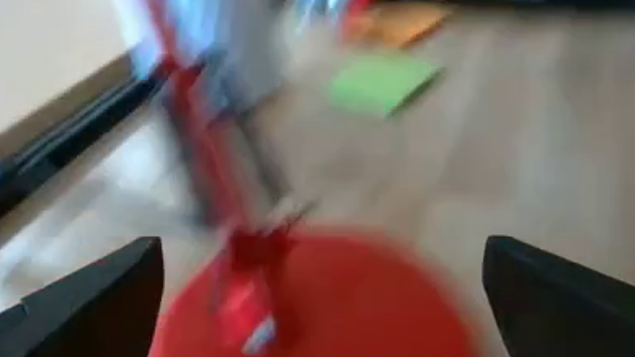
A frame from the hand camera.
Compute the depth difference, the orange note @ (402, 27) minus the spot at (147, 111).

About 8.7 cm.

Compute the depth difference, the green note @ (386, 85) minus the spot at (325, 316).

About 21.7 cm.

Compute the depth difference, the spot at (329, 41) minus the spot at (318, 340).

About 31.6 cm.

